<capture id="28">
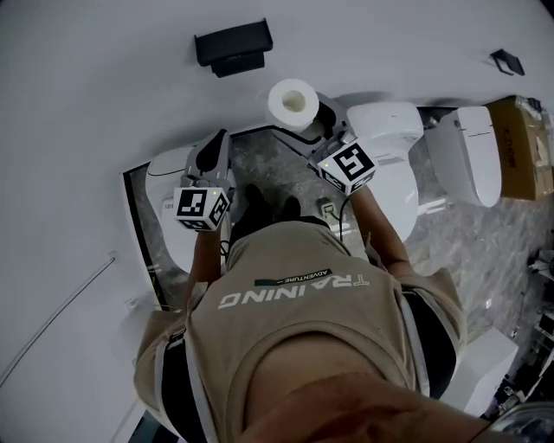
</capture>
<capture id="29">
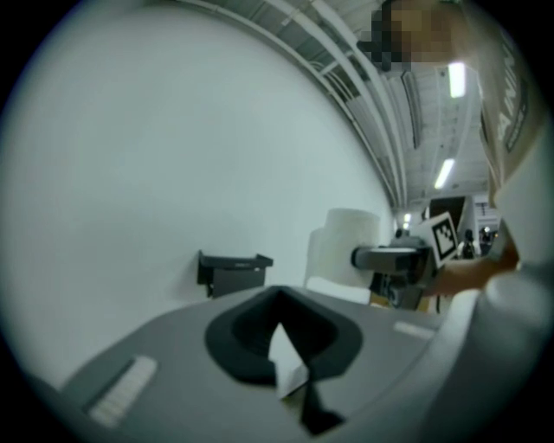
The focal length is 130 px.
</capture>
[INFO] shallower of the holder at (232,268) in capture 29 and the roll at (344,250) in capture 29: the roll
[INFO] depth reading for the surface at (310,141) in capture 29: 67.4 centimetres
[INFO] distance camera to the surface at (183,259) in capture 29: 28.6 centimetres
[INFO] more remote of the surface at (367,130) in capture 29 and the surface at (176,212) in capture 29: the surface at (367,130) in capture 29
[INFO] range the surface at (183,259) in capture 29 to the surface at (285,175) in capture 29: 47.4 centimetres
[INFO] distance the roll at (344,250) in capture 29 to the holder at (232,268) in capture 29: 23.5 centimetres
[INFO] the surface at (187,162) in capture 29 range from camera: 29.9 centimetres
